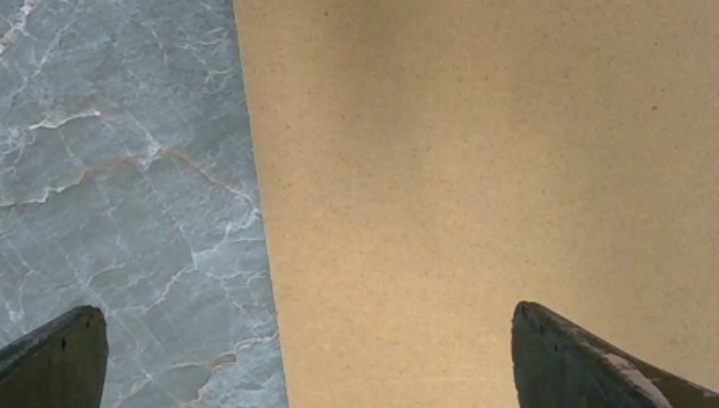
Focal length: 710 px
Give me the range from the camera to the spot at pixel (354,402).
246 millimeters
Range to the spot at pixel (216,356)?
246 millimeters
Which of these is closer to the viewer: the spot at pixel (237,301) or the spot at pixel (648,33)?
the spot at pixel (648,33)
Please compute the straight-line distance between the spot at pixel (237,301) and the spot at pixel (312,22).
97 millimeters
